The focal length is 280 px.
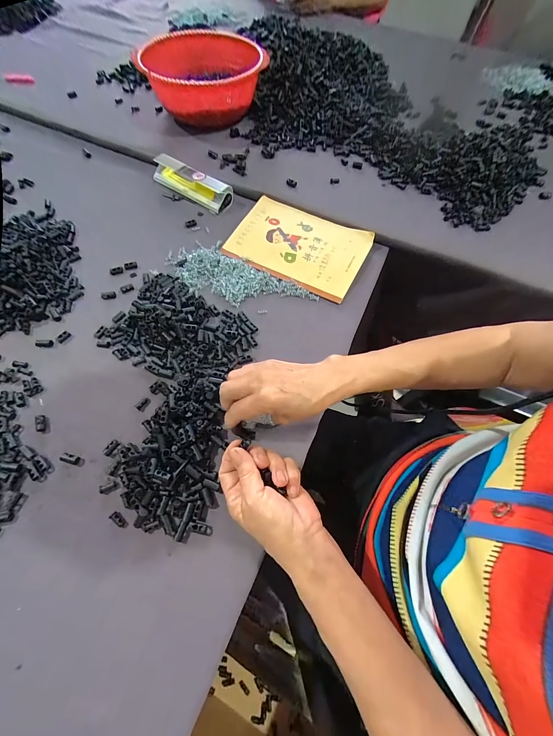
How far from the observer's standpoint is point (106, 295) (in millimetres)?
415

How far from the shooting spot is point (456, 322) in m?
0.547

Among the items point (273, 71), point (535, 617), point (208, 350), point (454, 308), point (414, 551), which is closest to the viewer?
point (535, 617)

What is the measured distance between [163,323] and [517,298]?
53.8 centimetres

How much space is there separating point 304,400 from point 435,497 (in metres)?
0.167

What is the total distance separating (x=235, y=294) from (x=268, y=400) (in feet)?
0.668

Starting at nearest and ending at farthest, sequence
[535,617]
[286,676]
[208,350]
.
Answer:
[535,617]
[208,350]
[286,676]

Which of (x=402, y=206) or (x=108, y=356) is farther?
(x=402, y=206)

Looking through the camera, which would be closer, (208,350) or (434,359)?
(434,359)

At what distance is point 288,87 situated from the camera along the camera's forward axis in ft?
1.960

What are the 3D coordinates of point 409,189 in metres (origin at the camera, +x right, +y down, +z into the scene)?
(0.247, -0.332, 0.527)

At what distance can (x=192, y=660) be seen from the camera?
1.065 feet

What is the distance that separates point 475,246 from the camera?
65.1 centimetres

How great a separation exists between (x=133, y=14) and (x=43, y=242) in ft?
3.316

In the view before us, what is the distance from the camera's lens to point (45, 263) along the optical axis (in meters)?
0.424

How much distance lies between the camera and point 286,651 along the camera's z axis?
19.85 inches

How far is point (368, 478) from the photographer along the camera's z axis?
1.315 ft

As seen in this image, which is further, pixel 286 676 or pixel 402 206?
pixel 402 206

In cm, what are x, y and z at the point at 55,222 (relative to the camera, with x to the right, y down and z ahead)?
(-36.7, -24.2, 47.2)

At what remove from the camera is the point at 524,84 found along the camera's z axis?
71.4 centimetres

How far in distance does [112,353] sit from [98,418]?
0.086m

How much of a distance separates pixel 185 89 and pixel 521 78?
85.8 centimetres

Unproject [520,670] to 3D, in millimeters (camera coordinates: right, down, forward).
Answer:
(120, 150, 140)
